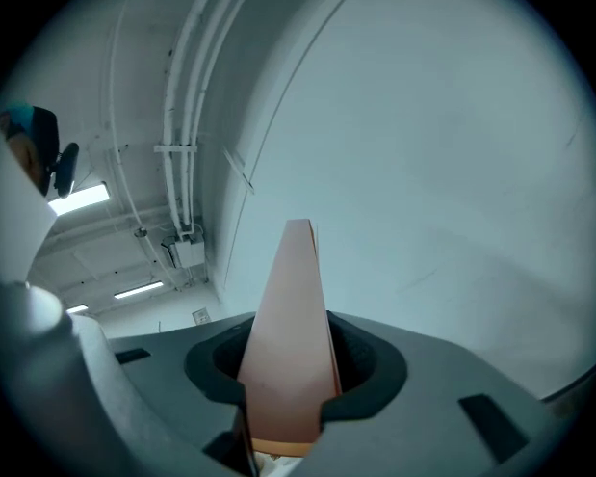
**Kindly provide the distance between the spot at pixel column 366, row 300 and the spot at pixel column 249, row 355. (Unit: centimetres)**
Approx. 47.3 cm.

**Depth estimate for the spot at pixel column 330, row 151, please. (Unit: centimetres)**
Approx. 42.9 cm.

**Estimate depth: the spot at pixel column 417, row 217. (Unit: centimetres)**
Approx. 29.7 cm.

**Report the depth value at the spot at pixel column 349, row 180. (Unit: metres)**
Approx. 0.408 m.

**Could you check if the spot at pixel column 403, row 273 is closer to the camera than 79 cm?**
Yes.

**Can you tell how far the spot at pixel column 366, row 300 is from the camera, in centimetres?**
Approx. 43.9 cm.

